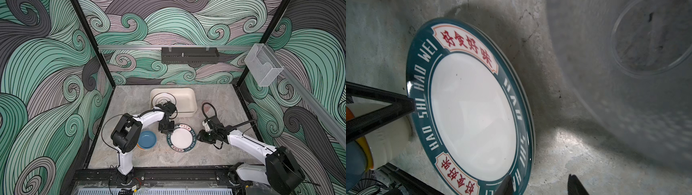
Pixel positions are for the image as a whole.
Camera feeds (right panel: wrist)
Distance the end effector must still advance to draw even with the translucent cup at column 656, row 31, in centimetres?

About 2.9 centimeters

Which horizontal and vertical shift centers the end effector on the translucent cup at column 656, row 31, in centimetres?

Right: 7.2 centimeters, up: 8.8 centimeters

